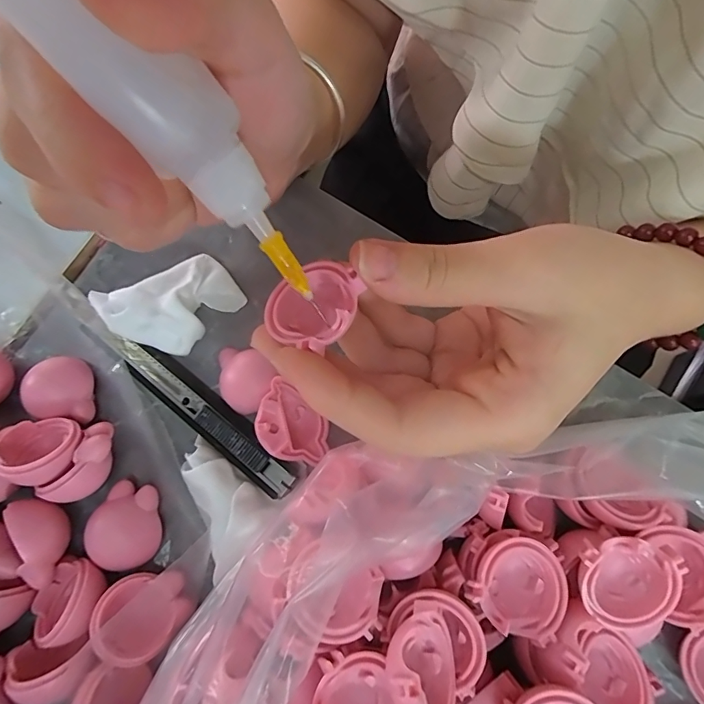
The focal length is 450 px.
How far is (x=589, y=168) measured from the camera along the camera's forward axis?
244mm

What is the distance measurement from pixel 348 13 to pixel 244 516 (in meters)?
0.301

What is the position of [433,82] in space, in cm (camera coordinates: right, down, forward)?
(6.0, -19.8, 33.0)

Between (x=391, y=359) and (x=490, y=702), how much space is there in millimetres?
111

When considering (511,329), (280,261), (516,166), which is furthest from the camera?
(516,166)

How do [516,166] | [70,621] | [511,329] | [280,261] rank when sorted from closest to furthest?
[280,261] < [511,329] < [70,621] < [516,166]

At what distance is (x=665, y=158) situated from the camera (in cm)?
20.9

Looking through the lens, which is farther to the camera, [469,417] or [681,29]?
[681,29]

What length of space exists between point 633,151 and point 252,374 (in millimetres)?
208

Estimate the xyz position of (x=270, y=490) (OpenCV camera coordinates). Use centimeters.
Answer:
(-3.2, 5.5, 18.0)

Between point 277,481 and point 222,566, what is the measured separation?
1.43 inches

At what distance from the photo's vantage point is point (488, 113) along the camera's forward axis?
0.202 meters

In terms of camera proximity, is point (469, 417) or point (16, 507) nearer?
point (469, 417)

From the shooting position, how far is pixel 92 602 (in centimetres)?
16.5

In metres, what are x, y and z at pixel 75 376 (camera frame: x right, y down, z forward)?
(-0.119, 0.010, 0.193)

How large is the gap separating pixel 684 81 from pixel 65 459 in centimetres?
28.0

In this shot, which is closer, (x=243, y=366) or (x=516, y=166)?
(x=243, y=366)

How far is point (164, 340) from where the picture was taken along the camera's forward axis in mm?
192

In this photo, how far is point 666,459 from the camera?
15.0cm

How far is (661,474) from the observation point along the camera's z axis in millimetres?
146

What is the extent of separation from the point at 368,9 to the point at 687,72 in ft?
0.646

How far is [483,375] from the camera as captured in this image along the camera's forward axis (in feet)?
0.447

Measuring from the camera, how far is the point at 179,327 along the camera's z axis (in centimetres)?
18.8
